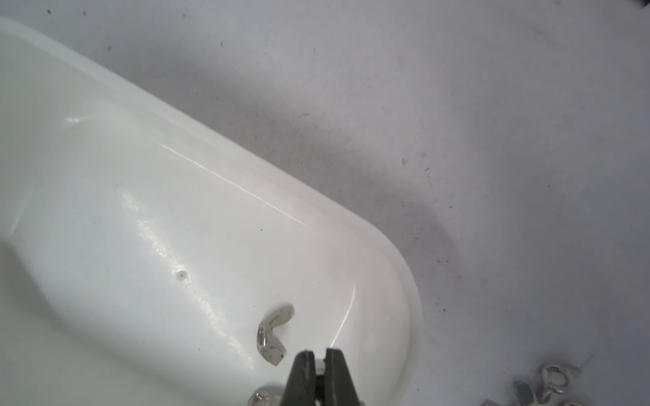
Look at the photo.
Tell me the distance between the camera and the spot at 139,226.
Approximately 161 millimetres
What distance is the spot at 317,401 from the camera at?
Approximately 78 millimetres
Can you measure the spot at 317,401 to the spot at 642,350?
Approximately 244 millimetres
